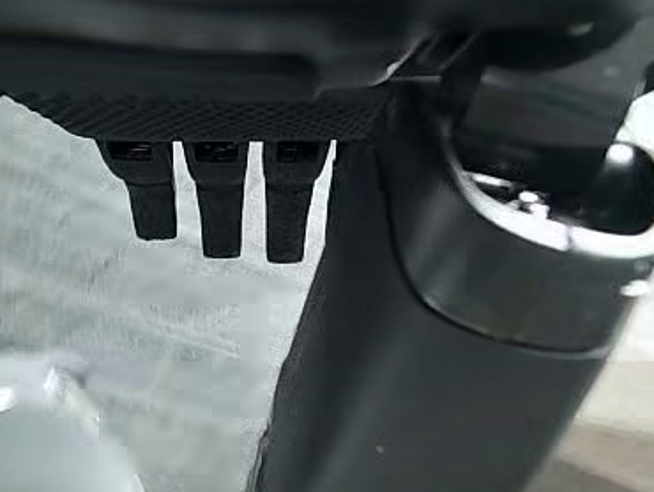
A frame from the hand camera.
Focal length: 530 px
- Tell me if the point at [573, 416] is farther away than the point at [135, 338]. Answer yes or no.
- no
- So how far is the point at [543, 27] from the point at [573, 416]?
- I get 42 mm.
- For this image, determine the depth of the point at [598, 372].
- I'd estimate 61 mm.
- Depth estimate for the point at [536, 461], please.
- 68 mm.
